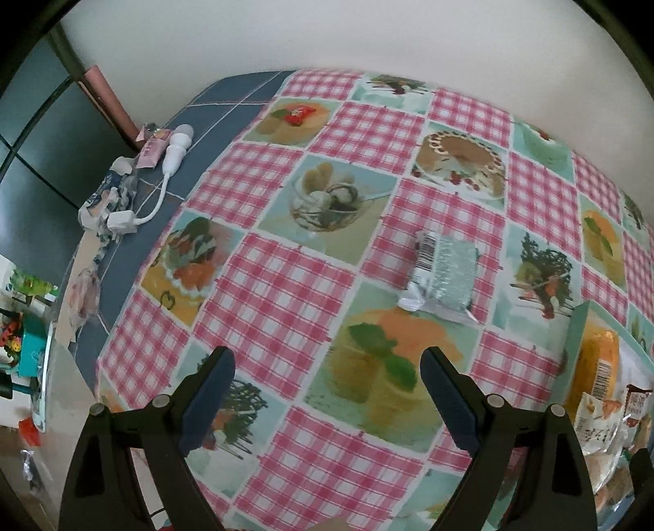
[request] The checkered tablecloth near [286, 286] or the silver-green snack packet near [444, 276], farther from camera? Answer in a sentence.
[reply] Between the checkered tablecloth near [286, 286] and the silver-green snack packet near [444, 276], the one lying at greater depth is the checkered tablecloth.
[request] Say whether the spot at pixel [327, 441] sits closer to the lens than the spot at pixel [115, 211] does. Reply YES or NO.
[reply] YES
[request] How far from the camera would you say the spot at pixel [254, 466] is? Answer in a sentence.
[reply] The depth of the spot at pixel [254, 466] is 6.7 inches.
